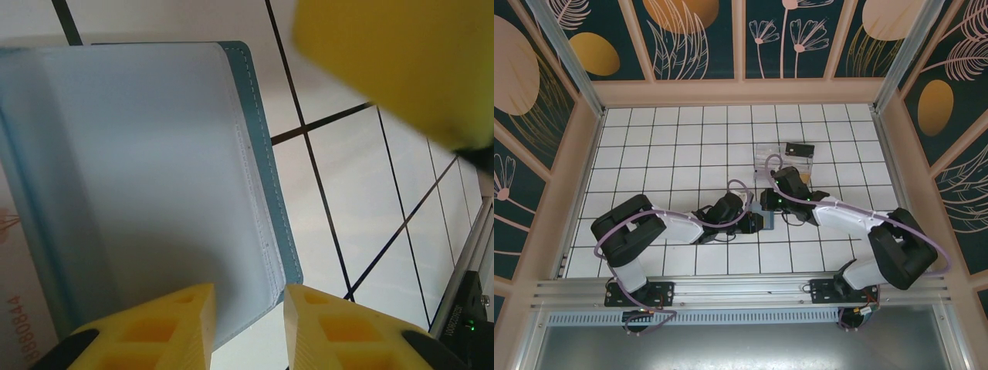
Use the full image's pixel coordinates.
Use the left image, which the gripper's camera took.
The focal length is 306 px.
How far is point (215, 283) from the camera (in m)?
0.100
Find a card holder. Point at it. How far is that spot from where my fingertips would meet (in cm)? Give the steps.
Where the fingertips would meet: at (249, 297), depth: about 9.4 cm
Card holder: at (139, 177), depth: about 8.6 cm
Ahead = object depth - fingertip depth = 8.6 - 9.4 = -0.8 cm
Right of the fingertips: about -3.1 cm
Down from the fingertips: about -3.7 cm
Total distance = sqrt(ahead^2 + right^2 + down^2) = sqrt((-0.8)^2 + (-3.1)^2 + (-3.7)^2) = 4.9 cm
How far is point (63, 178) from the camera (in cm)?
7.4
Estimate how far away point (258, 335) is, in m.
0.128
